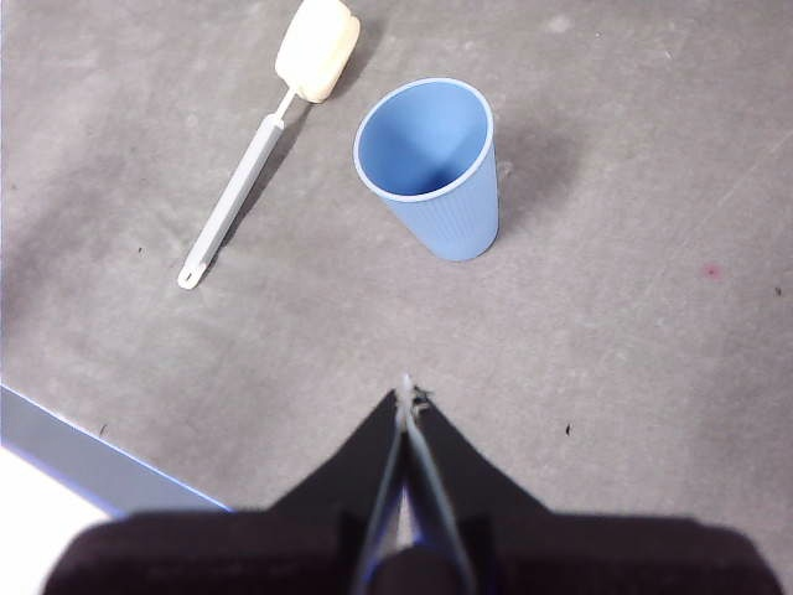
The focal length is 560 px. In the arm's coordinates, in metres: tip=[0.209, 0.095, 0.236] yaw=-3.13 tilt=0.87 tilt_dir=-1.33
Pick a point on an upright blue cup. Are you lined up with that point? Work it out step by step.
Upright blue cup: pixel (435, 167)
Where the gripper would land if lowered vertically: (503, 511)
Offset right in the image ≈ -0.026 m
Offset up in the image ≈ 0.222 m
Image right, in the arm's axes = (cos(yaw), sin(yaw)) = (cos(-3.13), sin(-3.13)) = (-1.000, -0.012)
Image up, in the arm's axes = (-sin(yaw), cos(yaw)) = (0.012, -1.000)
Move = offset right × image right + offset up × image up = -0.026 × (-1.000, -0.012) + 0.222 × (0.012, -1.000) = (0.029, -0.222) m
New position = tip + move = (0.209, 0.095) + (0.029, -0.222) = (0.238, -0.127) m
Distance to move = √(0.029² + (-0.222)²) = 0.224 m
Lined up (within 0.02 m)? 0.224 ≥ 0.02, so no
